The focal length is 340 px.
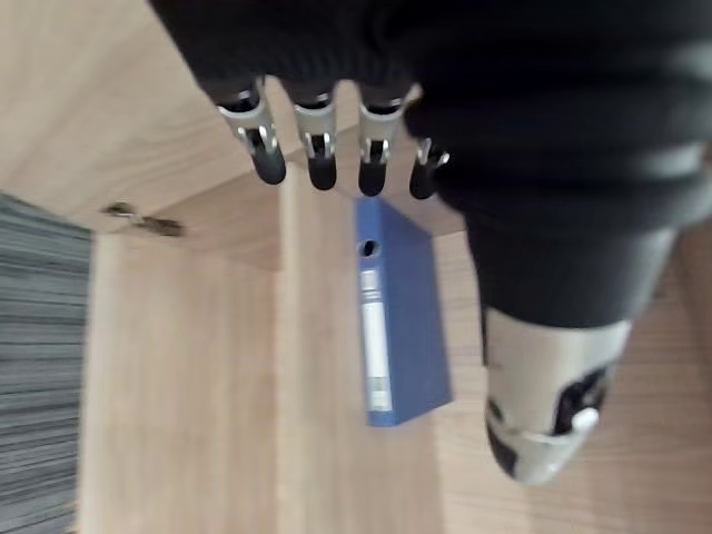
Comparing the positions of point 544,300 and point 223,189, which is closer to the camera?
point 544,300

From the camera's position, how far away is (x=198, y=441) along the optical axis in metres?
0.59

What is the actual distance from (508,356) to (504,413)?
0.03 meters

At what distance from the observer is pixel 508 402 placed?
3.56 inches

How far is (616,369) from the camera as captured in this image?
44.3 centimetres

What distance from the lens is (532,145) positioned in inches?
1.94

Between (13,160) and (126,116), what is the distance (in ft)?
0.60

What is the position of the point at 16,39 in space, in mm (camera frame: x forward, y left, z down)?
(228, 246, -166)

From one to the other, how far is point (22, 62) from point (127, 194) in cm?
16.1

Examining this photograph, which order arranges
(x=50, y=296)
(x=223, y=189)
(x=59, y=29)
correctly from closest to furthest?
(x=59, y=29), (x=223, y=189), (x=50, y=296)

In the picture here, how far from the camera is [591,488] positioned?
432 millimetres

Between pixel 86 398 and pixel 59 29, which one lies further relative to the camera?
pixel 86 398

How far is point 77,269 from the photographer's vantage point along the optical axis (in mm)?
549

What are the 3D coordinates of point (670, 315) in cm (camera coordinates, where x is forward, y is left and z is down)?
(42.2, -38.5, 5.0)

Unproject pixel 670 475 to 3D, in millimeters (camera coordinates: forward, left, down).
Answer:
(395, -364, 238)

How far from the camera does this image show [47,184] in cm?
38.7

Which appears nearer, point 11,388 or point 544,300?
point 544,300

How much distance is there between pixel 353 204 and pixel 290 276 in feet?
0.57

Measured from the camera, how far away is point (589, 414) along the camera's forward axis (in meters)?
0.08

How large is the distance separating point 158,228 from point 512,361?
51.0 cm

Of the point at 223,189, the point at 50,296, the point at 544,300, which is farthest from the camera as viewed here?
the point at 50,296

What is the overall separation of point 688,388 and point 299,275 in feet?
1.58

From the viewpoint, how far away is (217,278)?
26.16 inches
